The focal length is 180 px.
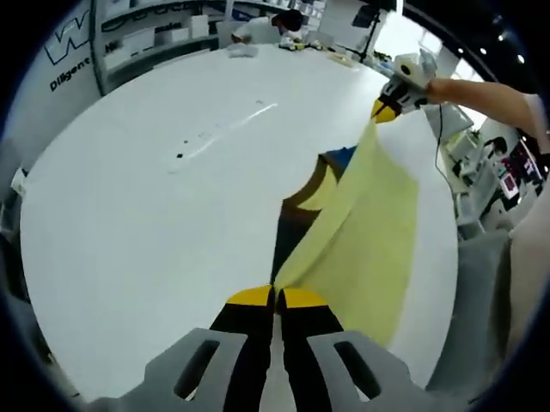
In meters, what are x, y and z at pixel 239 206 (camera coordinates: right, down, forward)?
(-0.049, 0.001, 0.223)

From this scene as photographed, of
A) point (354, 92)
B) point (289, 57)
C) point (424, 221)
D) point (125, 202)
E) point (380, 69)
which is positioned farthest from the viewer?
point (380, 69)

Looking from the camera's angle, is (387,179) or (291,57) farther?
(291,57)

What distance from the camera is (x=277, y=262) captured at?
0.638 feet

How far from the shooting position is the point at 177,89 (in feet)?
1.190

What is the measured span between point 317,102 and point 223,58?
0.498m

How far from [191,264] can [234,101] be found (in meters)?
0.346

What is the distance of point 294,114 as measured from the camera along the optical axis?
0.360 metres

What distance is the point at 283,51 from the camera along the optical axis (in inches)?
30.82

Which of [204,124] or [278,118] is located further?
[278,118]

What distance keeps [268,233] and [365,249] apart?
12.9cm

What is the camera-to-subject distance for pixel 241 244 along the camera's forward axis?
7.83 inches

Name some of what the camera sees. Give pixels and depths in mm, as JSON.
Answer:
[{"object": "white tabletop", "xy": [154, 215], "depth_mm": 192}]

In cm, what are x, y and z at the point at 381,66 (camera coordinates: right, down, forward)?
(168.4, -228.8, 197.6)

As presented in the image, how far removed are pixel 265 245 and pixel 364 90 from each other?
2.629 ft

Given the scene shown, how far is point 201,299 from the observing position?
0.518 feet

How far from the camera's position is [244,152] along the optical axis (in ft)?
0.894

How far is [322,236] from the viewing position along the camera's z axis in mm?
216
